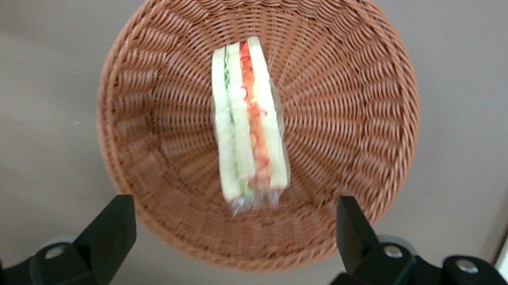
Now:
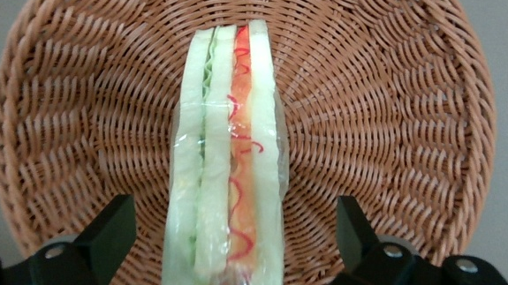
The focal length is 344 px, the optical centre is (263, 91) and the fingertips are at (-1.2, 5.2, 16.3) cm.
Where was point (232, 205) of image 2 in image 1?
[253, 144]
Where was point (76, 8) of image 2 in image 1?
[138, 48]
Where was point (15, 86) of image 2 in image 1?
[110, 102]
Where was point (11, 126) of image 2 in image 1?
[111, 128]
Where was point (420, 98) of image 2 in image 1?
[370, 70]
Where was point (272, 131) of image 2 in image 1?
[271, 102]
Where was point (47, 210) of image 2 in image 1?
[138, 181]
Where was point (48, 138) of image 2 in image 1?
[131, 135]
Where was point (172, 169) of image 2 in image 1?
[217, 131]
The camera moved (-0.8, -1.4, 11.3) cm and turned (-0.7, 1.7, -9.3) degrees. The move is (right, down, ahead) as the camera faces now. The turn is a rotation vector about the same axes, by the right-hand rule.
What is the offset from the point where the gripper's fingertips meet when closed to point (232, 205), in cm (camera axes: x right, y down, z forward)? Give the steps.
Match in image 1: (253, 144)
Lens distortion: small
Corrected for the turn = (253, 144) rotated by (0.7, -1.7, 9.3) degrees = (235, 137)
Parallax in y = 137 - 205 = -68 px
Pixels from centre = 137 - 91 = 46 px
Depth = (focal length * move down - pixels from centre * move ahead) / parallax = (344 * (-1.4) - 46 * 11.3) / (-68) = (-481.6 - 519.8) / (-68) = -1001.4 / (-68) = 14.7 cm
Right of the camera = (x - centre x) * depth / focal length = (232 - 263) * 14.7 / 344 = -1.3 cm
Down from the camera = (y - centre y) * depth / focal length = (205 - 91) * 14.7 / 344 = 4.9 cm
From the fingertips = (right, down, depth) - fingertips = (-1.3, 4.9, 14.7) - (-1.2, 5.2, 16.3) = (-0.1, -0.3, -1.6) cm
Is that point where the fingertips would close? yes
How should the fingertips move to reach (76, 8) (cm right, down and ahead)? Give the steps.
Match in image 1: (138, 48)
Lens distortion: small
Corrected for the turn = (138, 48) rotated by (0.7, -1.7, 9.3) degrees = (135, 23)
Parallax in x = 135 - 76 = 59 px
Pixels from centre = 135 - 263 = -128 px
Depth = (focal length * move right - pixels from centre * move ahead) / parallax = (344 * (-0.8) - (-128) * 11.3) / 59 = (-275.2 - (-1446.4)) / 59 = 1171.2 / 59 = 19.9 cm
Right of the camera = (x - centre x) * depth / focal length = (76 - 263) * 19.9 / 344 = -10.8 cm
Down from the camera = (y - centre y) * depth / focal length = (8 - 91) * 19.9 / 344 = -4.8 cm
From the fingertips = (right, down, depth) - fingertips = (-10.8, -4.8, 19.9) - (-1.2, 5.2, 16.3) = (-9.6, -10.0, 3.6) cm
Is that point where the fingertips would close? no
